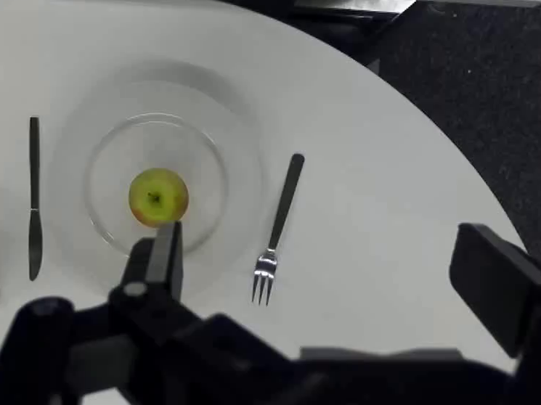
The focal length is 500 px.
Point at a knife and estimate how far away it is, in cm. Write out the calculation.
Pixel: (35, 234)
Edge pixels: (35, 117), (35, 278)
Span in the image = 278 - 117 = 161 px
Actual span ≈ 20.1 cm
Distance = focal length × actual span / span in the image = 500 × 20.1 / 161 = 62.4 cm
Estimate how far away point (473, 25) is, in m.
1.279
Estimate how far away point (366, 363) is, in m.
0.088
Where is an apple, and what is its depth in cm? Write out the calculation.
Pixel: (157, 192)
Edge pixels: (129, 205), (186, 186)
Span in the image = √((186 - 129)² + (205 - 186)²) = 60 px
Actual span ≈ 6.5 cm
Distance = focal length × actual span / span in the image = 500 × 6.5 / 60 = 54.2 cm
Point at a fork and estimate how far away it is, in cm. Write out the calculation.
Pixel: (268, 261)
Edge pixels: (257, 301), (294, 154)
Span in the image = √((294 - 257)² + (301 - 154)²) = 152 px
Actual span ≈ 18.7 cm
Distance = focal length × actual span / span in the image = 500 × 18.7 / 152 = 61.5 cm
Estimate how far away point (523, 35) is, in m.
1.275
